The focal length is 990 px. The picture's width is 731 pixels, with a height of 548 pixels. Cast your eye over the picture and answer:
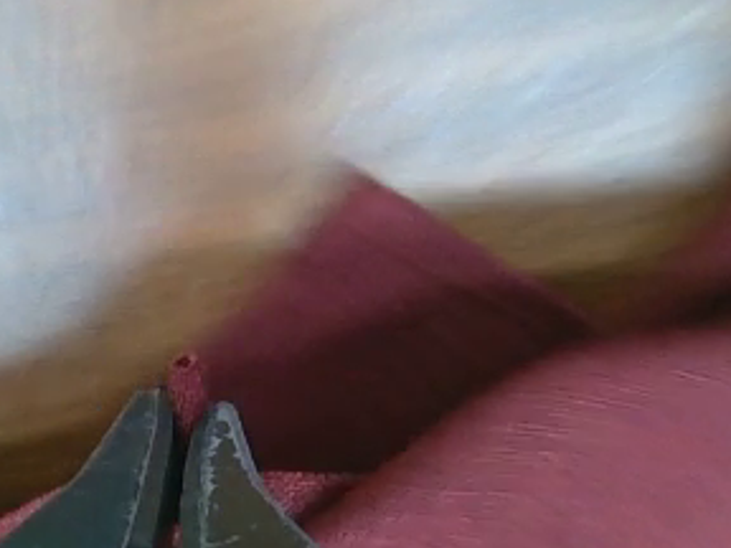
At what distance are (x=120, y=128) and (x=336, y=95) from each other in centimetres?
4.3

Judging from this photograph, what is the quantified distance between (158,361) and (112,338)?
0.037 feet

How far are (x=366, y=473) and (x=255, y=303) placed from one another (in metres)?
0.048

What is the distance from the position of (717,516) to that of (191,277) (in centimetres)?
12.4

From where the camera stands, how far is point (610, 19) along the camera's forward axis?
0.196 metres

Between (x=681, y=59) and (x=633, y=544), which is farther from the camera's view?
(x=633, y=544)

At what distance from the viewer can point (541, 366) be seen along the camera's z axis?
0.719ft

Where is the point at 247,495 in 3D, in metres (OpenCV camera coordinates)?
(-0.013, 0.023, 0.104)

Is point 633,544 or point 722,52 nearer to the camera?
point 722,52

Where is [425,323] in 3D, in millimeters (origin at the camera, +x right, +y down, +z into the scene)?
(12, 11, 219)

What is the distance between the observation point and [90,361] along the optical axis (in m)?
0.213

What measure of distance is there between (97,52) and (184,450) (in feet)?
0.300

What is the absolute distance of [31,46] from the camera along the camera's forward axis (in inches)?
7.20

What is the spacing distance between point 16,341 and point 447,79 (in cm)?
10.7

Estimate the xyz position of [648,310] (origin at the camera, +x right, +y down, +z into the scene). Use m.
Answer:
(0.060, 0.008, 0.223)

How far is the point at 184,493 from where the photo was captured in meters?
0.107

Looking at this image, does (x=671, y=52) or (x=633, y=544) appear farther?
(x=633, y=544)

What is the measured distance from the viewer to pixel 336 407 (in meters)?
0.225

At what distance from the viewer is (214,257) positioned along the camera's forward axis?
0.677 feet

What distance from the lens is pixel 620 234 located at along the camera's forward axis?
216 mm

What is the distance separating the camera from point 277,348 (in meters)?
0.217
